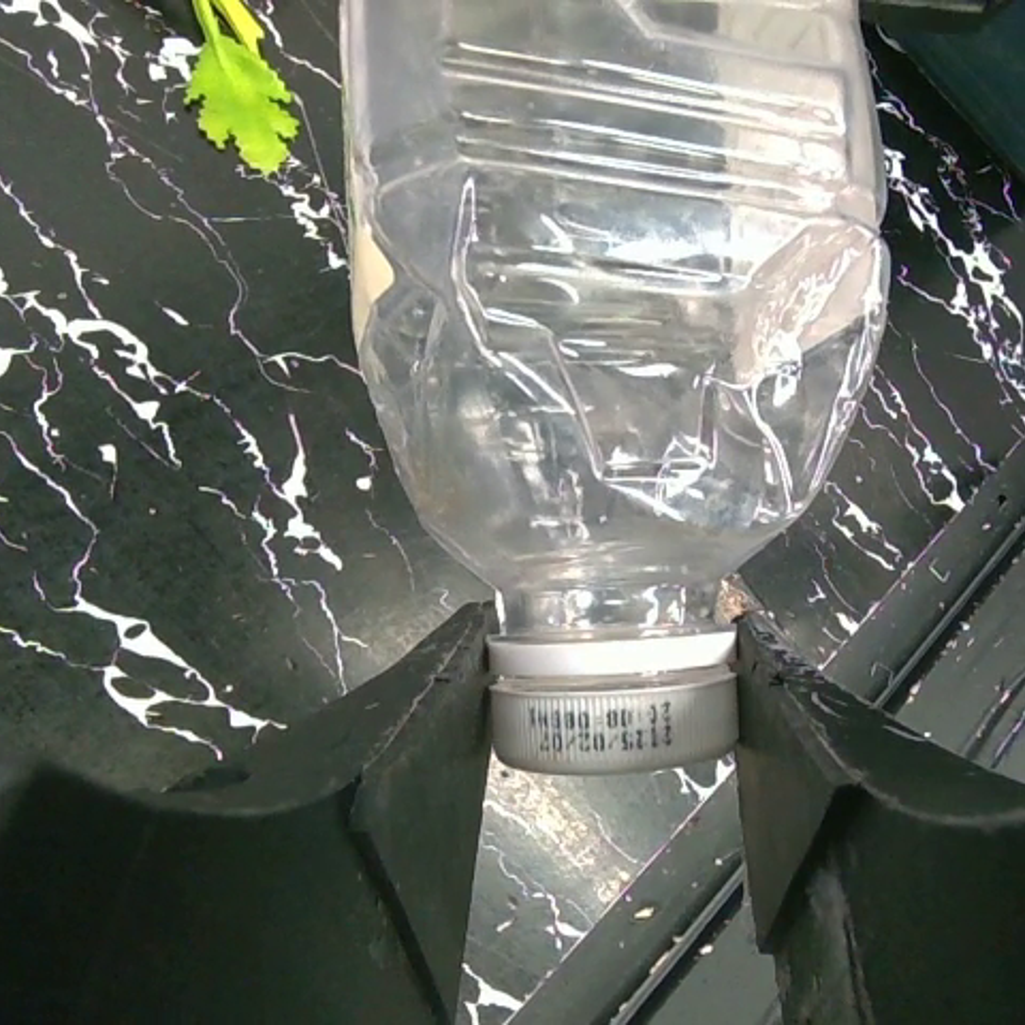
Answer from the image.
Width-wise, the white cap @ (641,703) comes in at 0.7 inches.
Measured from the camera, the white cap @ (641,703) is 4.5 inches away.
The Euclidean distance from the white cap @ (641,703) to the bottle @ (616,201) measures 2.7 inches.
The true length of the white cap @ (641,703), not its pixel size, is 1.4 inches.
